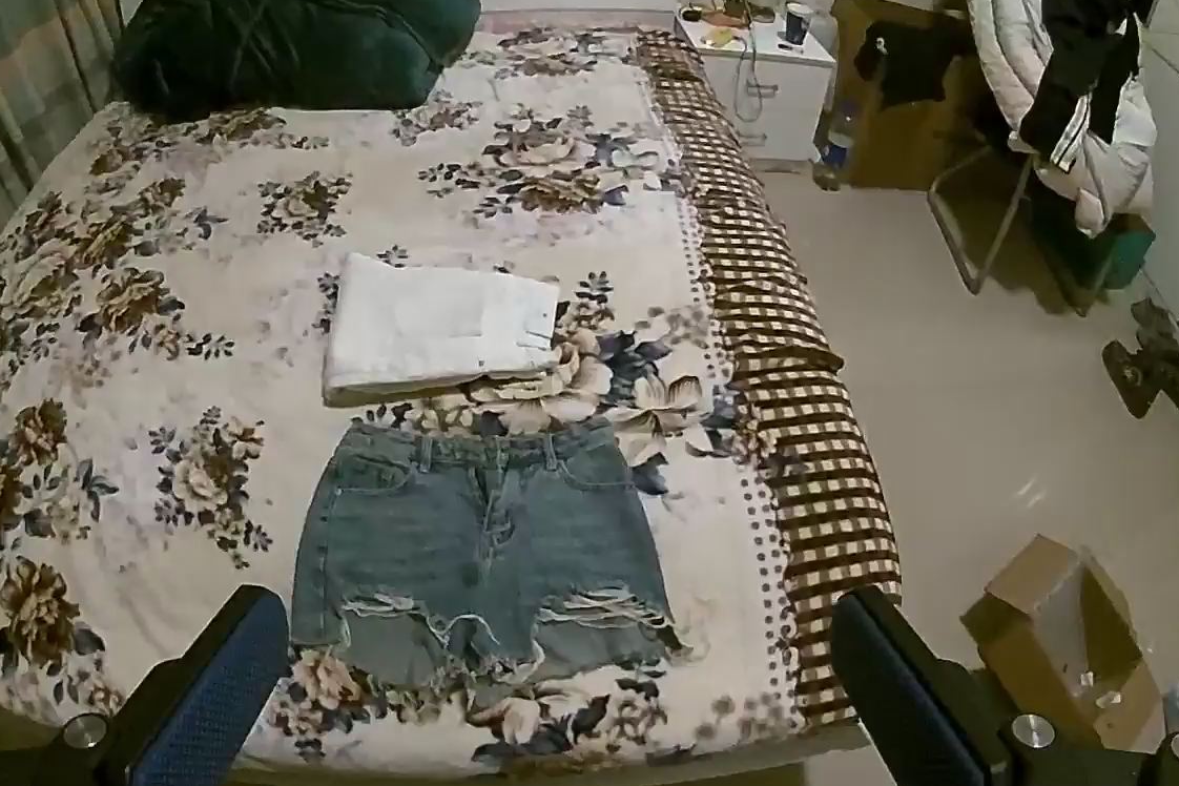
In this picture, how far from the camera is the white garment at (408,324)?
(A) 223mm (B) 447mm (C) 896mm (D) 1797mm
C
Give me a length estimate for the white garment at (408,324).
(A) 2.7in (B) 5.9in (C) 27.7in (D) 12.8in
D
